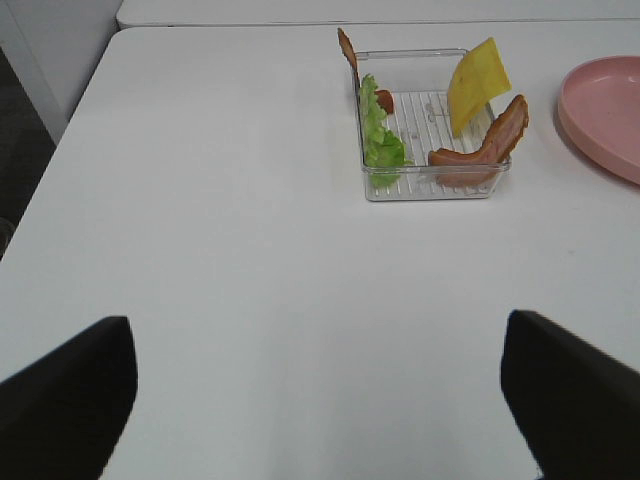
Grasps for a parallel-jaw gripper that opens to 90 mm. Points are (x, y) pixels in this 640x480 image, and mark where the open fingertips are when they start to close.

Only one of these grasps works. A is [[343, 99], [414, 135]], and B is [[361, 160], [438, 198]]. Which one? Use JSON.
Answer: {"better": "A", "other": "finger_hits_object"}

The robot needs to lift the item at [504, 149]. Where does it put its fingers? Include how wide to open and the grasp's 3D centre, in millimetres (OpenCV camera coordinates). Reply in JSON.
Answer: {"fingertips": [[347, 179], [399, 133]], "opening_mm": 86, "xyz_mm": [55, -61, 480]}

